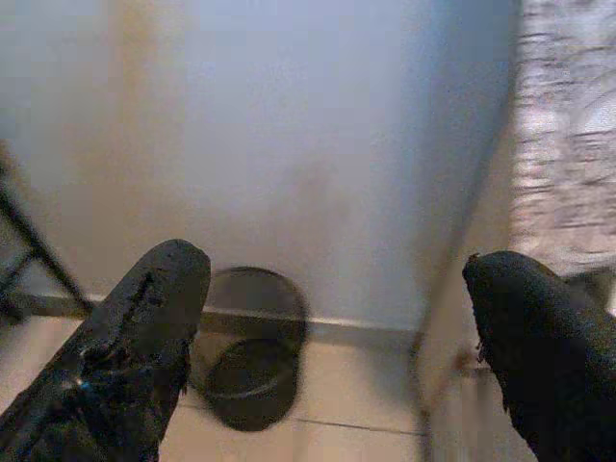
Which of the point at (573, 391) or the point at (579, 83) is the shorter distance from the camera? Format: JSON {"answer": "point at (573, 391)"}
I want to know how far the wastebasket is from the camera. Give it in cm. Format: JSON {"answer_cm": 85.1}
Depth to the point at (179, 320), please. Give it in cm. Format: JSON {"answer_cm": 7.6}
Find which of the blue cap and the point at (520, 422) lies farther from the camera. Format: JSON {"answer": null}
